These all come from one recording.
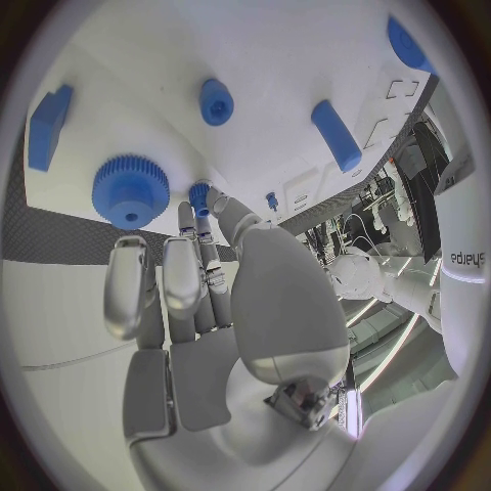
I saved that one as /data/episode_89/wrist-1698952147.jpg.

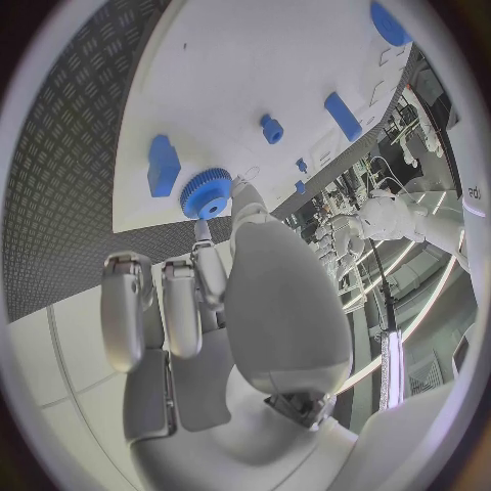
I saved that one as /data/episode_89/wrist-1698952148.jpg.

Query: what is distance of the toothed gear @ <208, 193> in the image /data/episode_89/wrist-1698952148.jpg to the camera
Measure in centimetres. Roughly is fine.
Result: 12
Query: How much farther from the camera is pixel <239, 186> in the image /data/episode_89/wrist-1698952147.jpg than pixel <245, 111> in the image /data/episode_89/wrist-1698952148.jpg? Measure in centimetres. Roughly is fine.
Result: 7
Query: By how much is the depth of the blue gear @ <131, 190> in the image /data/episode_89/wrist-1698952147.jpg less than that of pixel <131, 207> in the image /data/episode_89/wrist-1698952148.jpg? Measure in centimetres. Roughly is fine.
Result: 3
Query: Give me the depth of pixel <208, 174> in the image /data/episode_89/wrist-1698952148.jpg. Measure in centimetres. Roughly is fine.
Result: 11
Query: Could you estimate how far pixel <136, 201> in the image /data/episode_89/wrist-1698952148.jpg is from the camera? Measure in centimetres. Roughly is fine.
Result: 10
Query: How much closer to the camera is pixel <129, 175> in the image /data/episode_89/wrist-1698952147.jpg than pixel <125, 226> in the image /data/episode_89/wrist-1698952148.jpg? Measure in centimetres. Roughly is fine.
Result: 5
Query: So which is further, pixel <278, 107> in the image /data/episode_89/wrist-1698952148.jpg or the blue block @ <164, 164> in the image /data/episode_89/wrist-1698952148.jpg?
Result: pixel <278, 107> in the image /data/episode_89/wrist-1698952148.jpg
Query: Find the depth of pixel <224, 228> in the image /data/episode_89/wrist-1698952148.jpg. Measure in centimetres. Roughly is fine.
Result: 33
